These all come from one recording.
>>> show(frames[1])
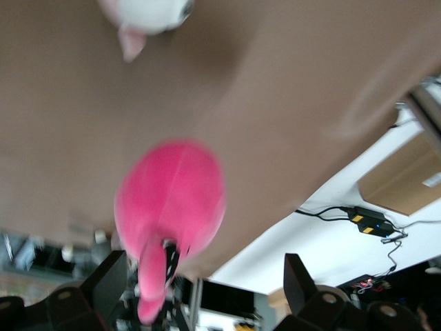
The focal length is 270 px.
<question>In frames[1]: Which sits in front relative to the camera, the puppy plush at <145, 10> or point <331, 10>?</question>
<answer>puppy plush at <145, 10></answer>
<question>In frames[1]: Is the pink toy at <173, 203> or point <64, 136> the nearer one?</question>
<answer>pink toy at <173, 203></answer>
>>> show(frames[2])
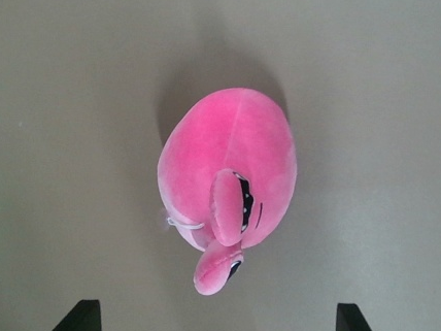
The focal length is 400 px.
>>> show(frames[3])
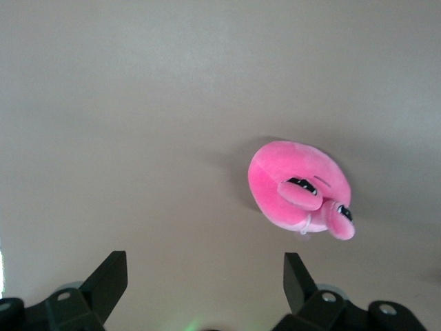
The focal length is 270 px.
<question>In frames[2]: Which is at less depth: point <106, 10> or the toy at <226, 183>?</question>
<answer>toy at <226, 183></answer>
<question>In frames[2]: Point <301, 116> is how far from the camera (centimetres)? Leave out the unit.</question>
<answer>46.7</answer>
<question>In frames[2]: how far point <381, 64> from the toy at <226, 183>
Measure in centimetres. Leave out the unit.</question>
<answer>23.1</answer>
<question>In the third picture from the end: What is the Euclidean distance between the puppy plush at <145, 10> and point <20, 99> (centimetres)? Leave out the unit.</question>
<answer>45.6</answer>
